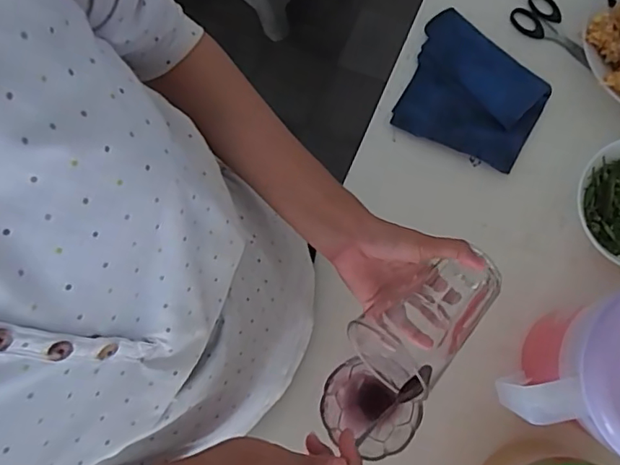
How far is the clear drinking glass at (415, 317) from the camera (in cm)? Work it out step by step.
Edges: (366, 368), (499, 275)
Actual size ≈ 14.1 cm
Size in pixels = √((499 − 366)² + (368 − 275)²) = 162 px
Focal length ≈ 530 px
Distance from the camera = focal length × actual size ÷ size in pixels = 530 × 14.1 ÷ 162 = 46.1 cm
